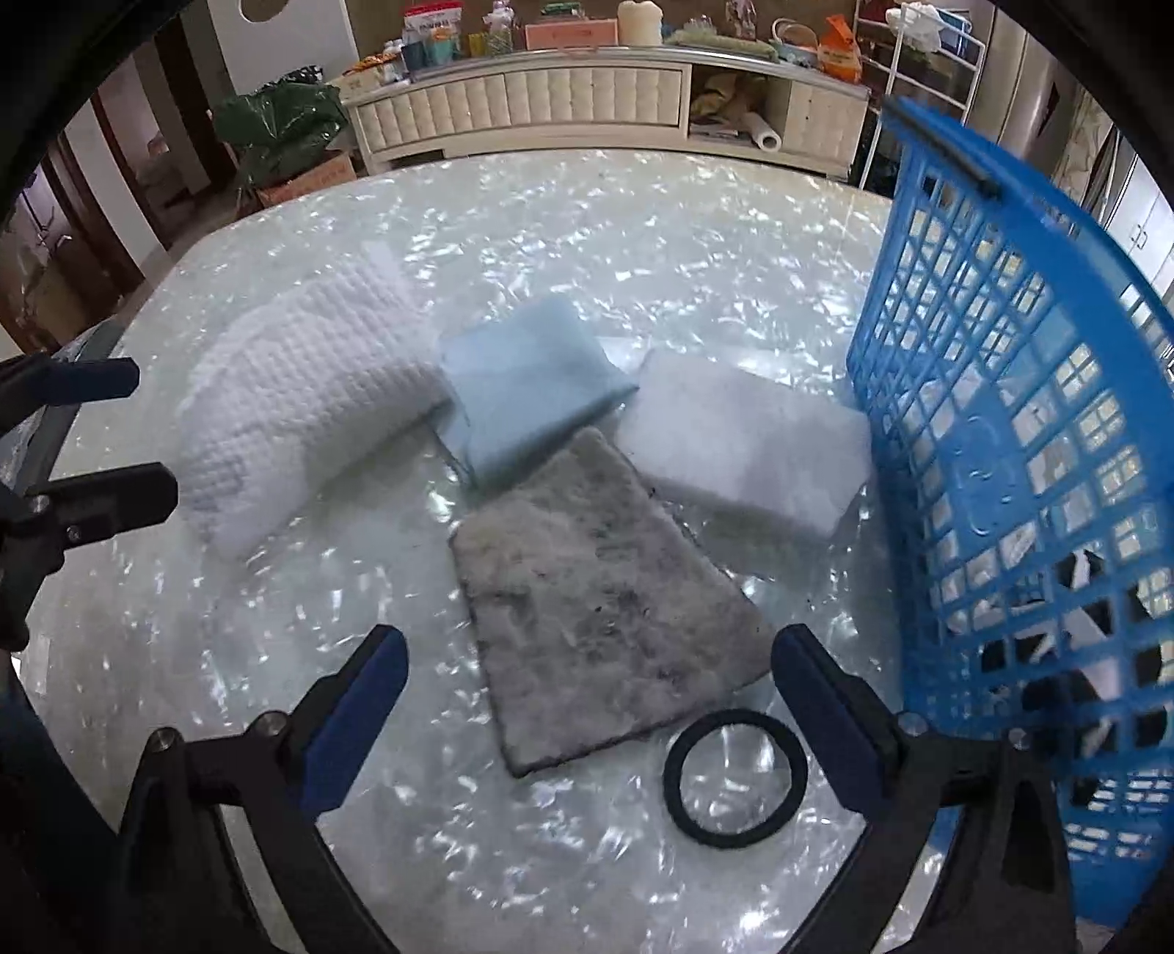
Can you measure the light blue cloth at (532, 376) to the grey cloth at (609, 627)? Reply in plain English.
Close to 9.4 centimeters.
checking depth order, the grey cloth at (609, 627) or the light blue cloth at (532, 376) nearer the camera? Reply in plain English.
The grey cloth is closest.
Would you say the grey cloth at (609, 627) is wider than 10 centimeters? Answer yes or no.
no
